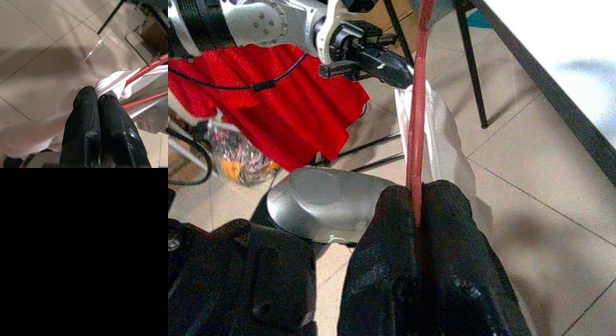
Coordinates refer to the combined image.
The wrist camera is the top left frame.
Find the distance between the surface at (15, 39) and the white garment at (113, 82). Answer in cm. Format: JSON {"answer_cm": 96.9}
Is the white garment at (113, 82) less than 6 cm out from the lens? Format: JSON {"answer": false}
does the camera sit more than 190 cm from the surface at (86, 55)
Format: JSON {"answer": false}
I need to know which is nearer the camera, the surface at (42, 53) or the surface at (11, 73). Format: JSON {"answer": "surface at (11, 73)"}
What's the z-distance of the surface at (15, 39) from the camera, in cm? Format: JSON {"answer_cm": 89.8}
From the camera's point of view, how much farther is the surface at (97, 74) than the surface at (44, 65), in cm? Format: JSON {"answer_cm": 19.2}
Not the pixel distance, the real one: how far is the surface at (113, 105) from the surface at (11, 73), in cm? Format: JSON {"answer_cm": 86.3}
